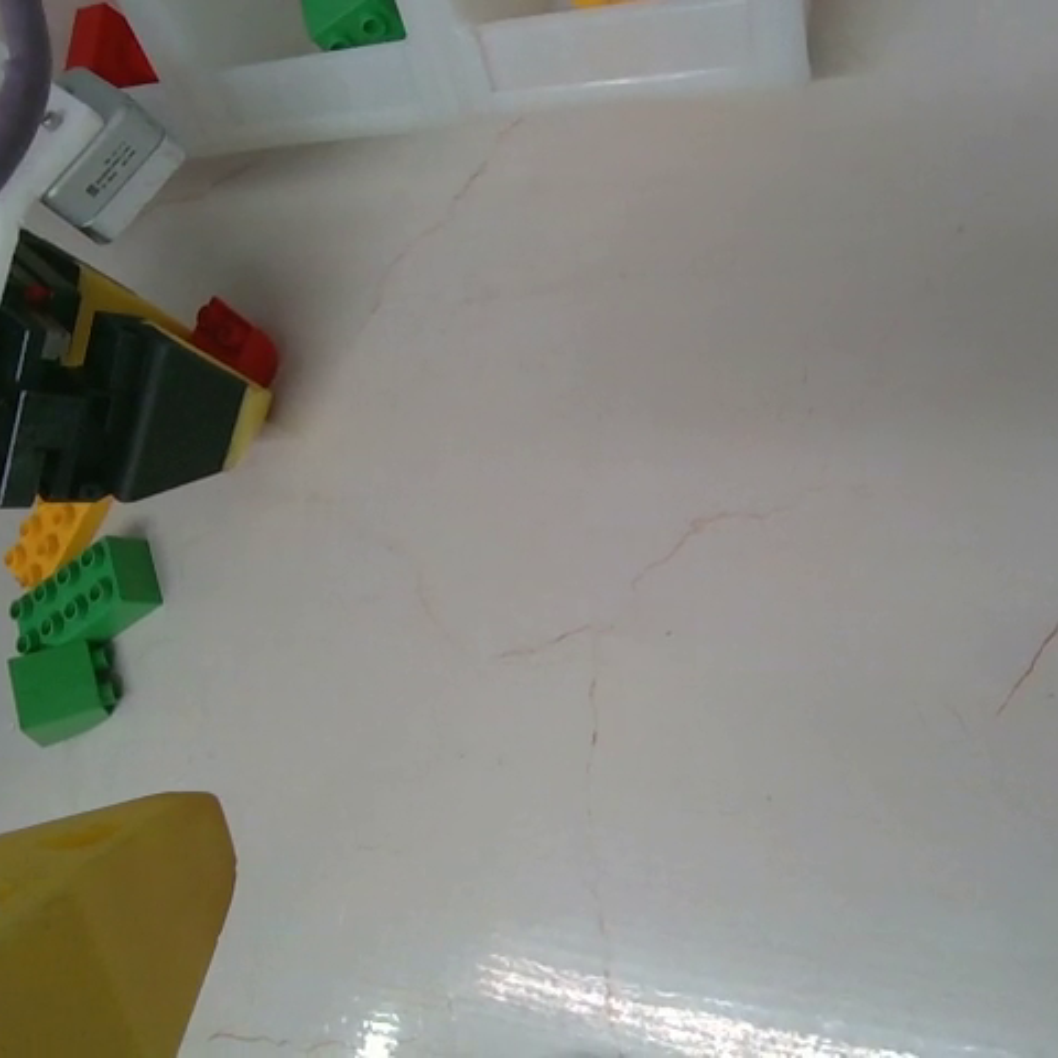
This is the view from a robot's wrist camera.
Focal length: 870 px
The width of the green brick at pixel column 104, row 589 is 34mm.
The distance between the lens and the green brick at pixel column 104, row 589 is 348mm.
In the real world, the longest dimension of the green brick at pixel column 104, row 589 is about 69mm.
